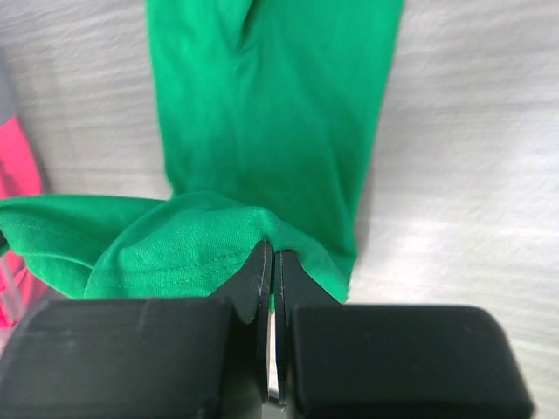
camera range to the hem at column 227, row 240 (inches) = 6
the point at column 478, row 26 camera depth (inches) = 8
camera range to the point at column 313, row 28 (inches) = 9
